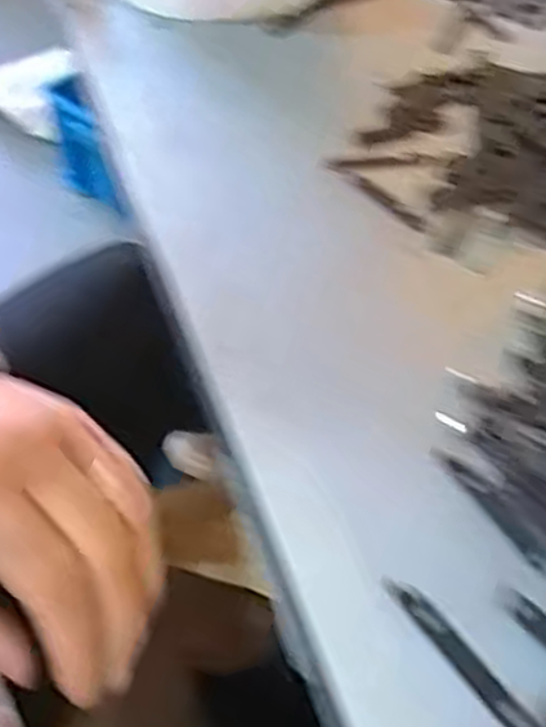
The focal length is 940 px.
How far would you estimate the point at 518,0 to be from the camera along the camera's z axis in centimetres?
57.0

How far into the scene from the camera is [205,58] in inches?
21.05

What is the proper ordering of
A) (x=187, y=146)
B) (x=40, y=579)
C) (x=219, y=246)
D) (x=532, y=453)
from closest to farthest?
(x=40, y=579) < (x=532, y=453) < (x=219, y=246) < (x=187, y=146)

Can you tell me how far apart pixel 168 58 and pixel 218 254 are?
175 millimetres

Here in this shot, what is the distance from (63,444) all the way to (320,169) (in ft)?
0.712

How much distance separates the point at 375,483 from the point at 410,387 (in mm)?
46

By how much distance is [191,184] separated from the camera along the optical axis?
0.460 m

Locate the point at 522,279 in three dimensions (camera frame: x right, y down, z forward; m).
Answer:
(0.107, -0.036, 0.403)

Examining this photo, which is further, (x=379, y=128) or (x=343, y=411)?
(x=379, y=128)

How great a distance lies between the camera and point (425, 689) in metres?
0.290

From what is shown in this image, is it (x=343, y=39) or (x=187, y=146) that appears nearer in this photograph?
(x=187, y=146)

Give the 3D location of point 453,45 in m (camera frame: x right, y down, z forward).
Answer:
(0.107, -0.188, 0.537)

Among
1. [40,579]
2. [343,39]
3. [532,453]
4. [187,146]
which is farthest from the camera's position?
[343,39]

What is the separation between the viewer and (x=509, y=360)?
372mm

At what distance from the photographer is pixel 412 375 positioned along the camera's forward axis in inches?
14.51

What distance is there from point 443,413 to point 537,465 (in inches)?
1.54

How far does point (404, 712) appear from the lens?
286mm

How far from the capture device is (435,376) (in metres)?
0.367

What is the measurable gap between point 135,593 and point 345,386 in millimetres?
112

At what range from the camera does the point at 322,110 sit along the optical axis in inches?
19.37

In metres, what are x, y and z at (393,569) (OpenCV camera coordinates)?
(0.039, 0.066, 0.313)

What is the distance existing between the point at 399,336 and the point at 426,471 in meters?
0.067

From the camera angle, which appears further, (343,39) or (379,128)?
(343,39)
